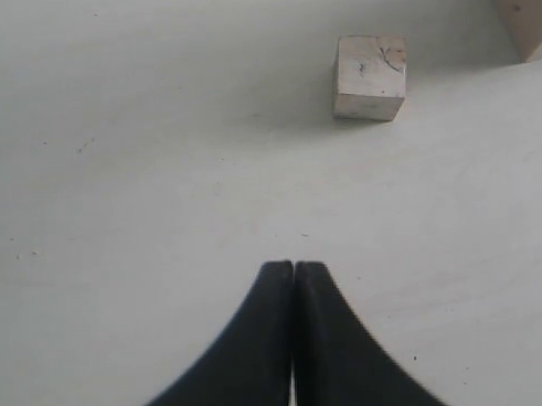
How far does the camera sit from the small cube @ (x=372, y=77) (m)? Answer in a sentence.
From the viewpoint of this photo, the small cube @ (x=372, y=77) is 0.310 m away.
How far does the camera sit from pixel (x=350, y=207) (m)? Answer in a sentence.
From the viewpoint of this photo, pixel (x=350, y=207) is 0.333 m away.
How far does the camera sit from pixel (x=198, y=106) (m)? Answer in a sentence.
From the viewpoint of this photo, pixel (x=198, y=106) is 0.353 m away.
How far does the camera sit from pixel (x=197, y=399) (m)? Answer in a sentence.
From the viewpoint of this photo, pixel (x=197, y=399) is 0.070 m away.
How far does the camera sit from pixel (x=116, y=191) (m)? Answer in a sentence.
From the viewpoint of this photo, pixel (x=116, y=191) is 0.342 m away.
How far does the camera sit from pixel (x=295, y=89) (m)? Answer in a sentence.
From the viewpoint of this photo, pixel (x=295, y=89) is 0.352 m away.
